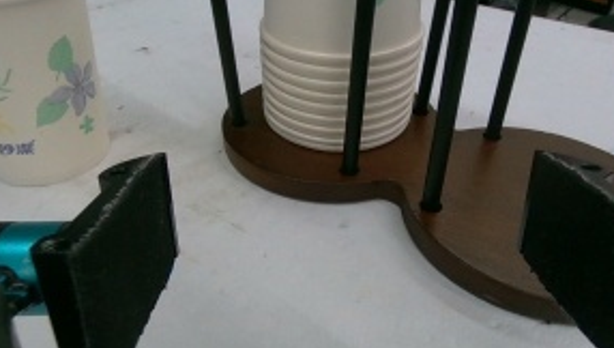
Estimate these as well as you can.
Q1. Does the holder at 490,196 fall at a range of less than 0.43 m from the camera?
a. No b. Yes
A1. b. Yes

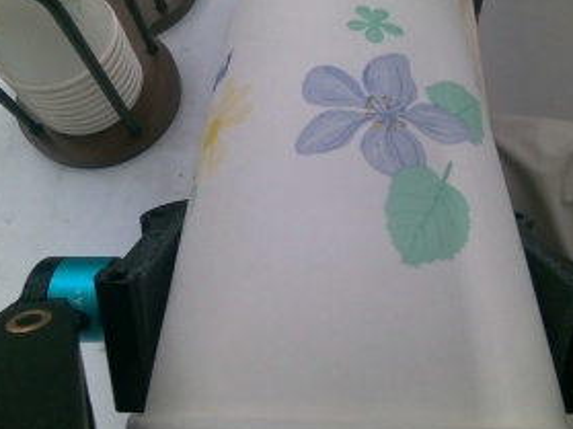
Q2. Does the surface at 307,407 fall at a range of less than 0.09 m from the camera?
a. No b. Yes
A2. b. Yes

